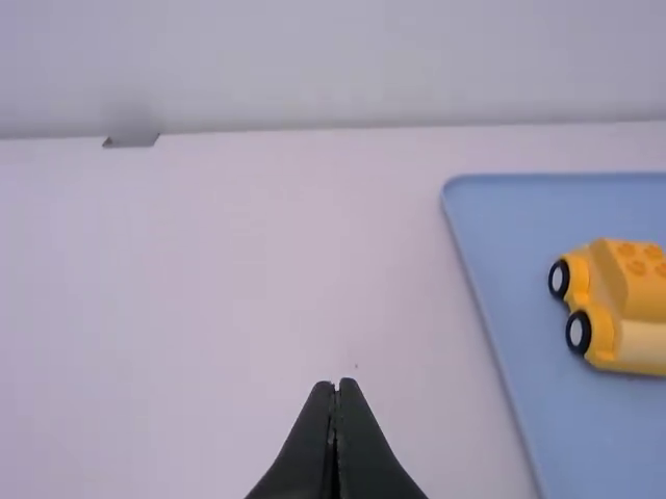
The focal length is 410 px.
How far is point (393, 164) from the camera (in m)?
0.454
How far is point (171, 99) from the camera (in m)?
0.521
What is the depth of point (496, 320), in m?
0.291
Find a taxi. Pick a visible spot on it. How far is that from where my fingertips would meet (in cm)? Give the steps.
Where the fingertips would meet: pixel (337, 403), depth ≈ 9.5 cm
Taxi: pixel (624, 301), depth ≈ 24.2 cm
Ahead = object depth - fingertip depth = 24.2 - 9.5 = 14.7 cm
Right of the fingertips ≈ 17.3 cm
Down from the fingertips ≈ -0.6 cm
Total distance = √(ahead² + right² + down²) = √(14.7² + 17.3² + (-0.6)²) = 22.7 cm
